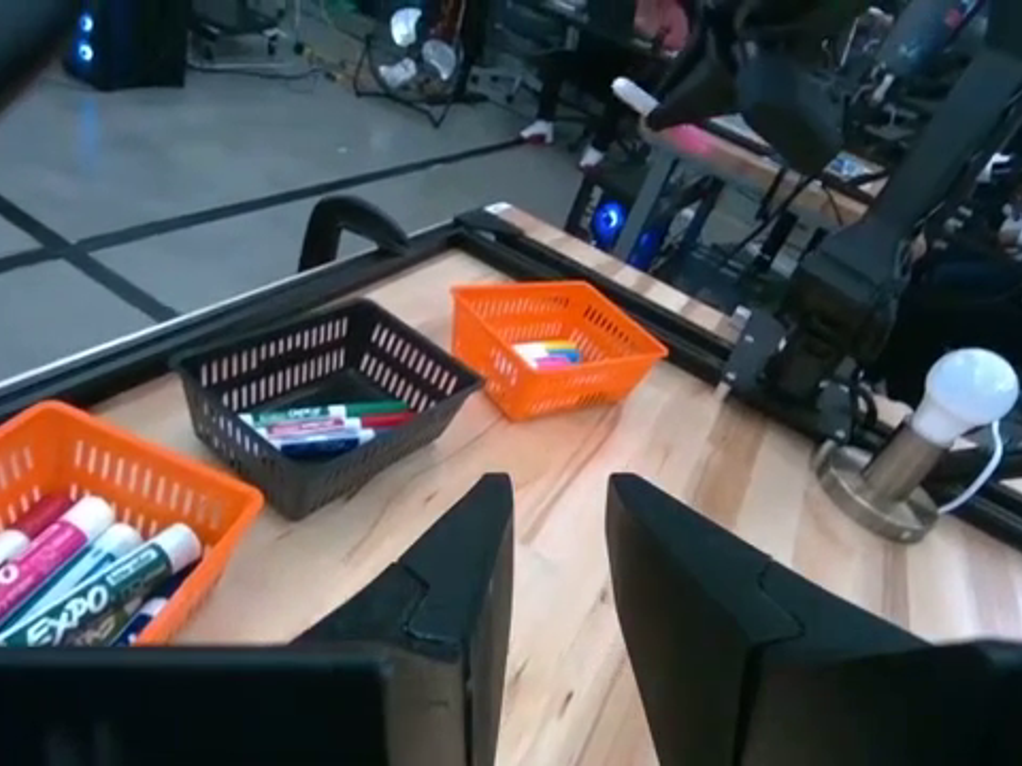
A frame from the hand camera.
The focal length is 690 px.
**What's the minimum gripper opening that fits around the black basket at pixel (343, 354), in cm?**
Looks like 16 centimetres.

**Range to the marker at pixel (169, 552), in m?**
Its depth is about 0.29 metres.

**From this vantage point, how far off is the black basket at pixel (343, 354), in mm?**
About 480 millimetres from the camera.

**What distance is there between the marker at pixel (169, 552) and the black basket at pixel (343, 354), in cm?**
Best guess: 21 centimetres.

